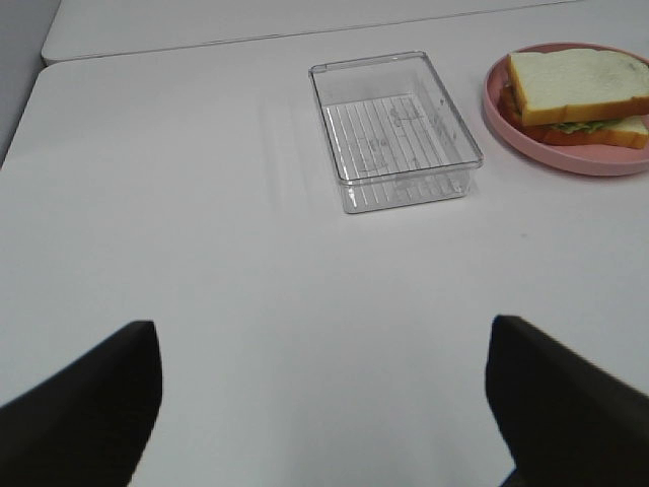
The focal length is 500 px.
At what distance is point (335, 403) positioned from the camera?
1.183 ft

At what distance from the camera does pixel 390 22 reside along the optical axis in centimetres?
70.9

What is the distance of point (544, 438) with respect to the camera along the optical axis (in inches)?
3.76

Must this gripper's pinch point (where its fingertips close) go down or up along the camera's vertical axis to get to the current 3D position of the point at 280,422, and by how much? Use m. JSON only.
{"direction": "down", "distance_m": 0.109}

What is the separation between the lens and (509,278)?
425 millimetres

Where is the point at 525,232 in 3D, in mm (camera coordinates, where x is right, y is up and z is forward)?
(184, -10, 456)

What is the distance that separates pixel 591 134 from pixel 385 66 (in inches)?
8.88

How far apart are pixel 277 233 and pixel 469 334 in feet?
0.621

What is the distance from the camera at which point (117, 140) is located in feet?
1.843

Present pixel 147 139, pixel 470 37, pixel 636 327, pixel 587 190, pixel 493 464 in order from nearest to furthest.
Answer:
pixel 493 464 → pixel 636 327 → pixel 587 190 → pixel 147 139 → pixel 470 37

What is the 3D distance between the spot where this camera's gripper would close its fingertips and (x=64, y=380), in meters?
0.056

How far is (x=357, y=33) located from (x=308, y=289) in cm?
41.8

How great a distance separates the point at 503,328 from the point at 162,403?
0.317m

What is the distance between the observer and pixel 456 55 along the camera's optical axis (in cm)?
64.9

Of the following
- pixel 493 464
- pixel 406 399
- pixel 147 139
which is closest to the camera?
pixel 493 464

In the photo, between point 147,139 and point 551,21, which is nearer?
point 147,139

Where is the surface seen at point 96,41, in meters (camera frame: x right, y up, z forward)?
(-0.315, 0.252, 0.705)

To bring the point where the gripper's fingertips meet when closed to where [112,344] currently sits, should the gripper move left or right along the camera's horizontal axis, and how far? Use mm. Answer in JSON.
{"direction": "left", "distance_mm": 43}

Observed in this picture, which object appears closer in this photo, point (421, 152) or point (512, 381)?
point (512, 381)

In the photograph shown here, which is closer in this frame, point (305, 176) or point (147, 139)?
point (305, 176)

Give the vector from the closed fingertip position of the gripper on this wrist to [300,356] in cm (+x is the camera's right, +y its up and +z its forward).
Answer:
(-1.7, -7.2, 26.4)

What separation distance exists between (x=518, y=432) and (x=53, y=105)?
651mm

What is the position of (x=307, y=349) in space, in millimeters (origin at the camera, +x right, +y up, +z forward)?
(-12, -99, 388)

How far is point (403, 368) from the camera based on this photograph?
0.376 m

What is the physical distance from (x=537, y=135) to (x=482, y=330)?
0.765 feet

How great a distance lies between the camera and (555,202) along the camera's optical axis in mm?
479

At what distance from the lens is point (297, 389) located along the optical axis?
36.9cm
